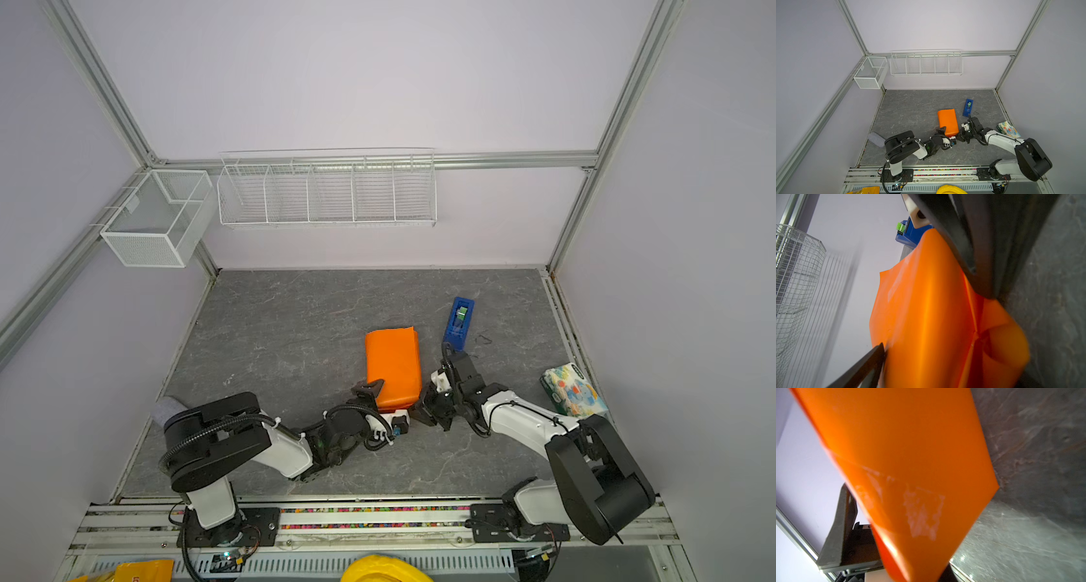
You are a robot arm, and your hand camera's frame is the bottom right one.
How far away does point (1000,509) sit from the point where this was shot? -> It's 9.1cm away.
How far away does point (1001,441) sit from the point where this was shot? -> It's 6.9cm away.
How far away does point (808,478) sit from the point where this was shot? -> It's 51.1cm away.
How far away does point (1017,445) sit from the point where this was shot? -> It's 6.3cm away.
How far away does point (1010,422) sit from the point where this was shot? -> It's 6.1cm away.
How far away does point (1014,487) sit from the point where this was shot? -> It's 7.5cm away.
